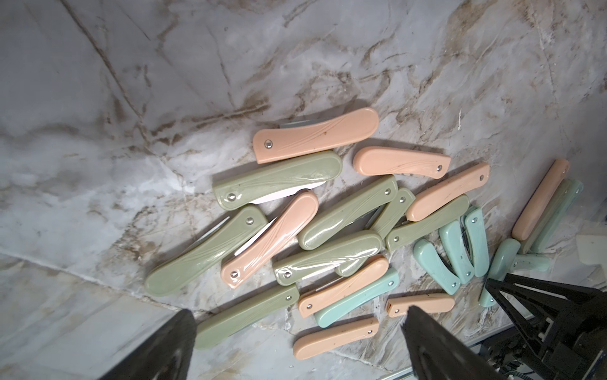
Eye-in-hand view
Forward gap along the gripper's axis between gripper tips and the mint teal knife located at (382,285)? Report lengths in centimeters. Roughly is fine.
Looks like 10 cm.

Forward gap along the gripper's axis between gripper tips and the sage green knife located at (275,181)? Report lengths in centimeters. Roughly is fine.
Looks like 8 cm.

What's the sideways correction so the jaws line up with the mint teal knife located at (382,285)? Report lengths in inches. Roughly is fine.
3 in right to line up with the mint teal knife located at (382,285).

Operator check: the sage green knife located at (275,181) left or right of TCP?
Left.

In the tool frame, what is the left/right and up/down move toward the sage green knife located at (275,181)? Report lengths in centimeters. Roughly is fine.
In the end effector's frame, pointing the fingers straight at the sage green knife located at (275,181) calls for a shift of 2 cm left and 3 cm up.

